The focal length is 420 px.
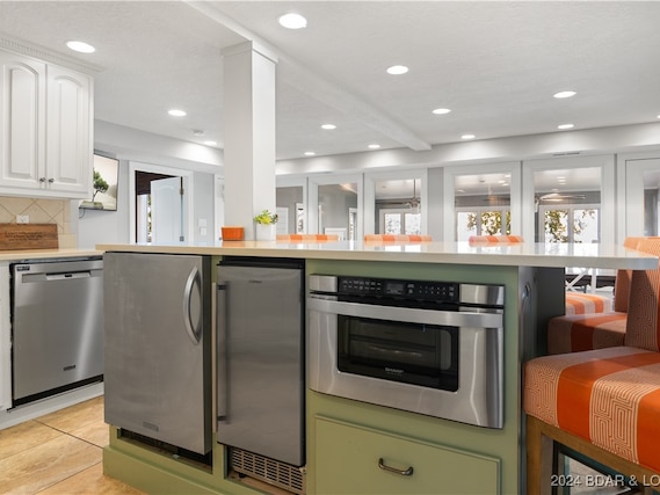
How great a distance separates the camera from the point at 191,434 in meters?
1.62

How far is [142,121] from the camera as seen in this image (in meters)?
4.66

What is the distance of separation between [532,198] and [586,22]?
3622 mm

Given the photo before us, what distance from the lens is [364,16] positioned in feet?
7.86

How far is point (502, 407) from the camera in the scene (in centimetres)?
105

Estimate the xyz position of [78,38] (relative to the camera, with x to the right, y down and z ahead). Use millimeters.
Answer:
(-1559, -1295, 2688)

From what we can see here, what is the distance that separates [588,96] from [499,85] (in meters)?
0.96

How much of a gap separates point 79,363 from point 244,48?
2.27m

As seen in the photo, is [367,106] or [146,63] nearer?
[146,63]

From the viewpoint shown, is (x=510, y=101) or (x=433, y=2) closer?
(x=433, y=2)

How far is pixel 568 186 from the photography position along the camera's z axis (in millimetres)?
5578

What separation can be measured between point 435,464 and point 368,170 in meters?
5.96

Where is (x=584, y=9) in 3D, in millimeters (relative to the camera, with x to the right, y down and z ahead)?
(1393, -1303, 2270)

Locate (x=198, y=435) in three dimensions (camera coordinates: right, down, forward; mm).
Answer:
(-487, 701, 1599)

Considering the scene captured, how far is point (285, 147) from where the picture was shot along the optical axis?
6197 millimetres

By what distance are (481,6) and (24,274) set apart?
2.98 meters

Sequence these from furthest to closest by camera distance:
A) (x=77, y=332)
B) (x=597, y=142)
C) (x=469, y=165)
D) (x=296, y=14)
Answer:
(x=469, y=165), (x=597, y=142), (x=77, y=332), (x=296, y=14)

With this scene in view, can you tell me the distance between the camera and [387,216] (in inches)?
273

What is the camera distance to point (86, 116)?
10.3ft

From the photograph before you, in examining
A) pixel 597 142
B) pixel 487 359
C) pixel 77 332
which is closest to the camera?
pixel 487 359

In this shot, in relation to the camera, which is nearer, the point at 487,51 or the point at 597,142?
the point at 487,51

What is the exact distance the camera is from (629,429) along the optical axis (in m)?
0.84

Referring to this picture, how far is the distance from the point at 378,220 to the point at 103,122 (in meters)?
4.09
